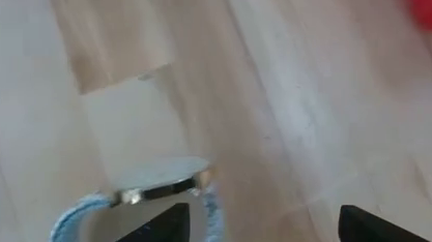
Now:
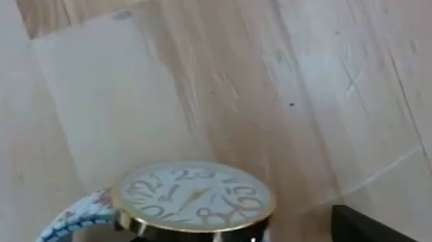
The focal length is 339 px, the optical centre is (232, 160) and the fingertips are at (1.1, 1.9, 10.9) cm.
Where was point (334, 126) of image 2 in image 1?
[299, 153]
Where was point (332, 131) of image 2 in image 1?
[297, 156]
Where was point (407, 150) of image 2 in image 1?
[354, 171]
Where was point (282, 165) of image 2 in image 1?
[260, 181]
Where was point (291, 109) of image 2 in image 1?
[266, 140]
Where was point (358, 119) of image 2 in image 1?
[317, 147]
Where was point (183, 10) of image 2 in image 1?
[188, 73]
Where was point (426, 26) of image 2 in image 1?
[363, 83]
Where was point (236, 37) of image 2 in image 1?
[226, 90]
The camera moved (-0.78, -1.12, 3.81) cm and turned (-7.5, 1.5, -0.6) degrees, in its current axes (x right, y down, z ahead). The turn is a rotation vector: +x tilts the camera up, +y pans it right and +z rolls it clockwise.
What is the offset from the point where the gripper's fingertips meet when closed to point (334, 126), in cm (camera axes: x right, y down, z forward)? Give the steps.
Match in image 1: (299, 153)
Lens distortion: small
Without the rotation = (299, 153) rotated by (7.5, -1.5, 0.6) degrees = (291, 109)
Parallax in x = 291 - 334 = -43 px
Pixels from centre = 291 - 232 = 59 px
Depth = (focal length * move right - pixels from centre * move ahead) / parallax = (339 * (-0.78) - 59 * 3.81) / (-43) = (-264.42 - 224.79) / (-43) = -489.21 / (-43) = 11.4 cm
Right of the camera = (x - centre x) * depth / focal length = (334 - 232) * 11.4 / 339 = 3.4 cm
Down from the camera = (y - centre y) * depth / focal length = (126 - 160) * 11.4 / 339 = -1.1 cm
Offset = (right, down, depth) - fingertips = (3.4, -1.1, 11.4) - (1.1, 1.9, 10.9) = (2.3, -3.0, 0.5) cm
Between the fingers? no
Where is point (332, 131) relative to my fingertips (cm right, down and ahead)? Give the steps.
Match in image 1: (297, 156)
Lens distortion: small
Without the rotation = (297, 156) rotated by (7.5, -1.5, 0.6) degrees = (289, 112)
Parallax in x = 289 - 332 = -43 px
Pixels from centre = 289 - 232 = 57 px
Depth = (focal length * move right - pixels from centre * move ahead) / parallax = (339 * (-0.78) - 57 * 3.81) / (-43) = (-264.42 - 217.17) / (-43) = -481.59 / (-43) = 11.2 cm
Right of the camera = (x - centre x) * depth / focal length = (332 - 232) * 11.2 / 339 = 3.3 cm
Down from the camera = (y - centre y) * depth / focal length = (131 - 160) * 11.2 / 339 = -1.0 cm
Offset = (right, down, depth) - fingertips = (3.3, -1.0, 11.2) - (1.1, 1.9, 10.9) = (2.2, -2.9, 0.3) cm
Between the fingers? no
